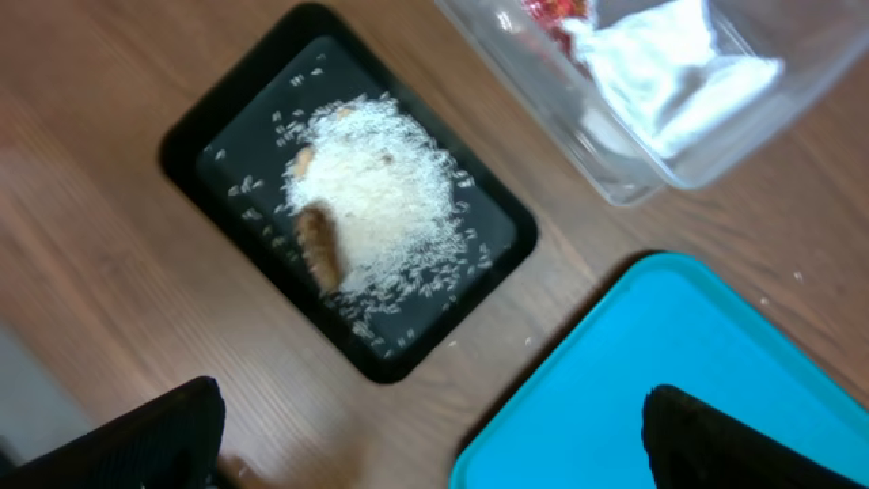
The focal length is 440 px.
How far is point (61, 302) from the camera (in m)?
0.382
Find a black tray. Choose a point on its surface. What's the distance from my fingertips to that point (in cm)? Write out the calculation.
Where the fingertips would meet: at (433, 402), depth ~ 9.5 cm
Black tray: at (224, 155), depth ~ 37.8 cm
Forward = object depth - fingertip depth = 37.8 - 9.5 = 28.3 cm
Right of the fingertips ~ -18.2 cm
Down from the fingertips ~ -11.2 cm
Distance = sqrt(forward**2 + right**2 + down**2) = sqrt(28.3**2 + (-18.2)**2 + (-11.2)**2) = 35.5 cm
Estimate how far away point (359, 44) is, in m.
0.379
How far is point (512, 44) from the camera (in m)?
0.351
